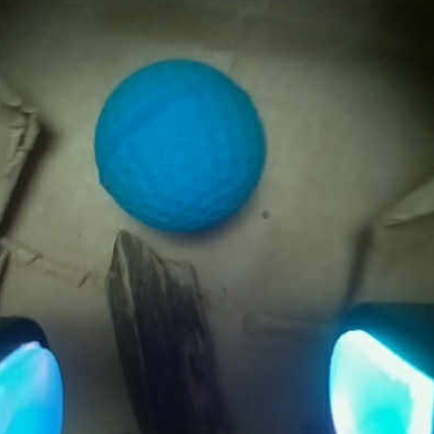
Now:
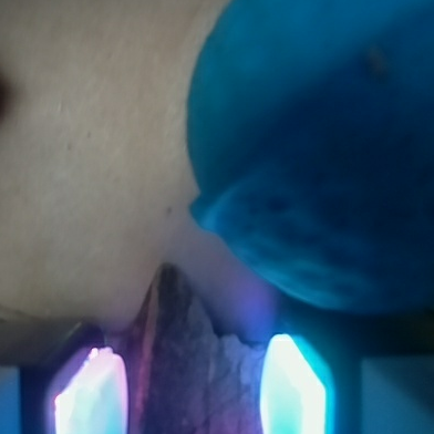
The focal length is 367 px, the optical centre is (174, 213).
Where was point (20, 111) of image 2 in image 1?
[63, 144]
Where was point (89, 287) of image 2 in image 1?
[107, 244]
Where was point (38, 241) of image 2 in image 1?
[76, 220]
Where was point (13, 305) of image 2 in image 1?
[63, 258]
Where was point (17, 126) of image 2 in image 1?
[61, 153]
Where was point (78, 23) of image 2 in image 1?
[94, 93]
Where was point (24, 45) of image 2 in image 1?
[64, 106]
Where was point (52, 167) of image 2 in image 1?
[83, 176]
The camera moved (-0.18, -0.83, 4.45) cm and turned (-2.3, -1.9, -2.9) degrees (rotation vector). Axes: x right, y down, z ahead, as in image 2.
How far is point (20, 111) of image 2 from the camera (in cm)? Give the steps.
In image 1: (63, 144)
Lens distortion: small
Without the rotation = (63, 144) rotated by (2.3, 1.9, 2.9) degrees = (79, 124)
Parallax in x = 79 - 20 = 59 px
Pixels from centre = 79 - 174 = -95 px
Depth = (focal length * move right - pixels from centre * move ahead) / parallax = (367 * (-0.18) - (-95) * 4.45) / 59 = (-66.06 - (-422.75)) / 59 = 356.69 / 59 = 6.0 cm
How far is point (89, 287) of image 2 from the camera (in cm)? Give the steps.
In image 1: (107, 244)
Lens distortion: small
Without the rotation = (107, 244) rotated by (2.3, 1.9, 2.9) degrees = (119, 226)
Parallax in y = 226 - 287 = -61 px
Pixels from centre = 226 - 213 = 13 px
Depth = (focal length * move down - pixels from centre * move ahead) / parallax = (367 * (-0.83) - 13 * 4.45) / (-61) = (-304.61 - 57.85) / (-61) = -362.46 / (-61) = 5.9 cm
